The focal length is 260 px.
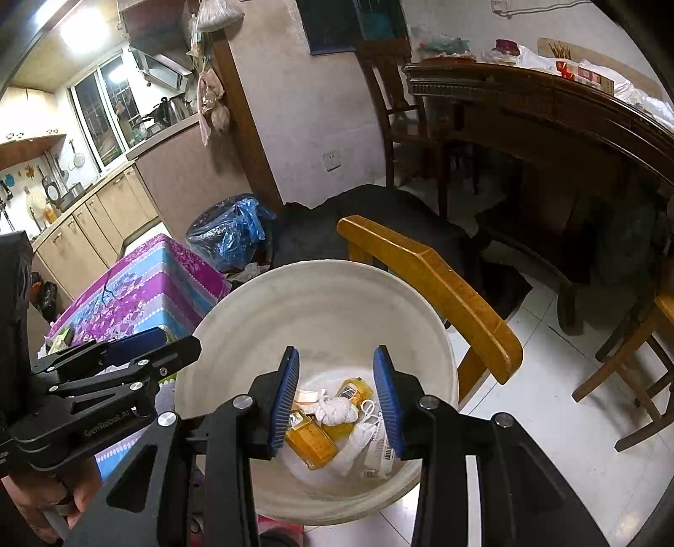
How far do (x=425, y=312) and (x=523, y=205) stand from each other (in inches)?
32.71

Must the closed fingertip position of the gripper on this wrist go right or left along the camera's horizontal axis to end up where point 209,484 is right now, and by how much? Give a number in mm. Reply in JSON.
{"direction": "left", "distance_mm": 31}

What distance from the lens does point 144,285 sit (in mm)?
391

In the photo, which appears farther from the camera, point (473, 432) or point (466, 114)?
point (466, 114)

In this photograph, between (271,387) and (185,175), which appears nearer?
(271,387)

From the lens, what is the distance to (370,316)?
29.5 cm

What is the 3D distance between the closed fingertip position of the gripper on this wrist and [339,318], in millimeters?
193

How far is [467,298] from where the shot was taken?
20.7 centimetres

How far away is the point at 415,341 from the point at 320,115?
118.1 cm

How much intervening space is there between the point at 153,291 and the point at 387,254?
0.387 metres

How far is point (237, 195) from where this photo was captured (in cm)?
120.9

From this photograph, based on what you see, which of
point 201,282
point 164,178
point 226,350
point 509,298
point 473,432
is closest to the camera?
point 473,432

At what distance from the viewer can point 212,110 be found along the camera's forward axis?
2.678ft

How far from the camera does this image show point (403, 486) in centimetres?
11.6

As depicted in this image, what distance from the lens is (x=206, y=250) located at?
37.46 inches

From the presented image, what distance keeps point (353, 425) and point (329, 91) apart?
129.8 cm

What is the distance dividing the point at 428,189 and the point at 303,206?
2.485ft

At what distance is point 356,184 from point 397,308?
125.4 cm

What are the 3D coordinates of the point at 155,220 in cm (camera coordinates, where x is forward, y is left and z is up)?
(225.5, 195.5, 73.1)

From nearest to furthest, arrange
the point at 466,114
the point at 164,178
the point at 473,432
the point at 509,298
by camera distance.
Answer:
the point at 473,432 → the point at 466,114 → the point at 509,298 → the point at 164,178

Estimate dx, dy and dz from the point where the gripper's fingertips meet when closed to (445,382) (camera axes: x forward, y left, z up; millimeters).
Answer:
(46, -82, -35)

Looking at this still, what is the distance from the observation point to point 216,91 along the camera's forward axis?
0.757 meters

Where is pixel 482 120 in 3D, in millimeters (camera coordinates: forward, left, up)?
(445, -349, 397)

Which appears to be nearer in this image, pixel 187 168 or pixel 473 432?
pixel 473 432

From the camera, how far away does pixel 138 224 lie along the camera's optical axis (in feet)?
7.104

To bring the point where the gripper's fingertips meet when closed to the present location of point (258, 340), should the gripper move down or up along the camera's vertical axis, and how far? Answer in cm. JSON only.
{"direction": "down", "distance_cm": 2.9}

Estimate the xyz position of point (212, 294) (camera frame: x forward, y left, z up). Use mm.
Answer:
(659, 341, -19)
